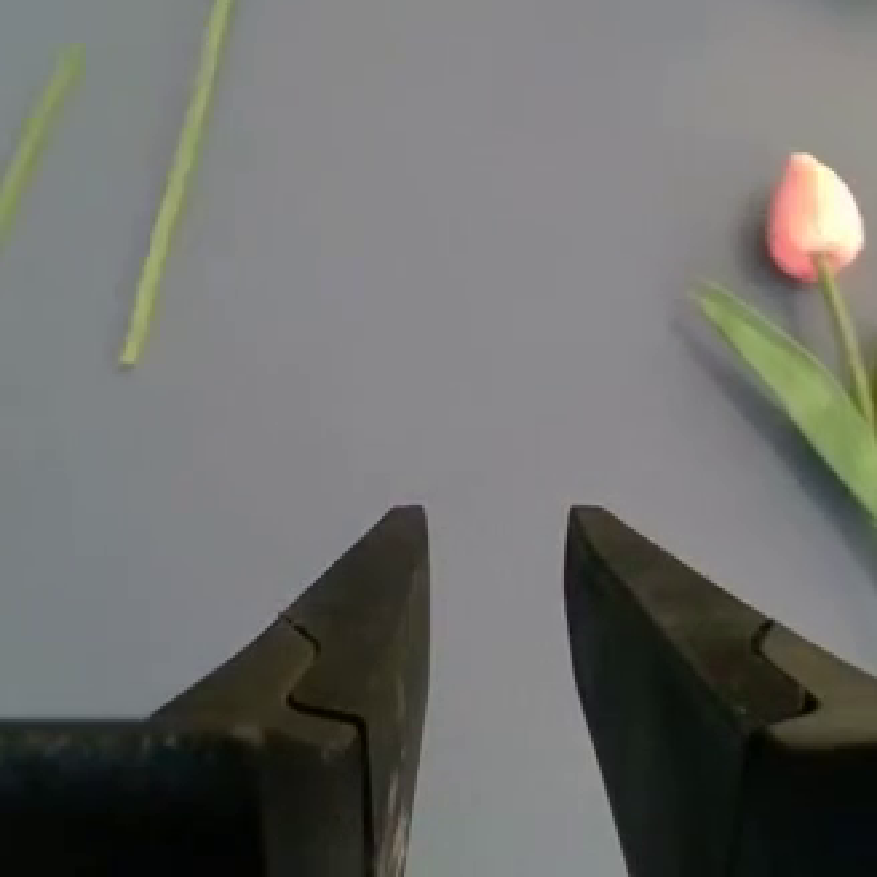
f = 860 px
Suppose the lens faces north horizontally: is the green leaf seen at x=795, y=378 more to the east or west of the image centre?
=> east
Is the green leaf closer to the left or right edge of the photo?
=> right
